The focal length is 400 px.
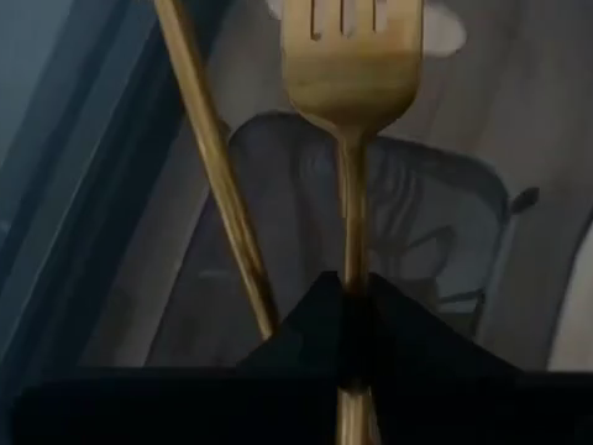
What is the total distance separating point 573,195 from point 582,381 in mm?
129

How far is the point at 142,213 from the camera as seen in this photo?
0.180 metres

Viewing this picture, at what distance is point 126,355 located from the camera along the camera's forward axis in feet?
0.554

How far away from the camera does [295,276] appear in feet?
0.511

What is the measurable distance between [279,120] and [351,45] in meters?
0.093

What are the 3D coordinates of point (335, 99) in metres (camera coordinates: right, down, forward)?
(0.008, -0.026, 0.083)

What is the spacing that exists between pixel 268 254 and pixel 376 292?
0.076 metres

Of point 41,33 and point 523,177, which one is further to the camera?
point 41,33

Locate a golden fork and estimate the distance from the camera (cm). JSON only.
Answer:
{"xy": [347, 62], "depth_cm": 8.1}

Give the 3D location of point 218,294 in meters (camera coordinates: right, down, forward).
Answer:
(-0.032, 0.029, 0.164)

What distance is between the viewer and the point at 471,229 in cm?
14.4

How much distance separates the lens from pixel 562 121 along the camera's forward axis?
5.60 inches

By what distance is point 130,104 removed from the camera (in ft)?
0.582

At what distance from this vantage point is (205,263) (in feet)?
0.551

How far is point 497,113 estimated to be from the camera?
149mm

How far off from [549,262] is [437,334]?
93 mm

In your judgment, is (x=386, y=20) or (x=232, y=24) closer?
(x=386, y=20)

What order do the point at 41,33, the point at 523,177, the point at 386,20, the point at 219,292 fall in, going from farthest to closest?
the point at 41,33
the point at 219,292
the point at 523,177
the point at 386,20
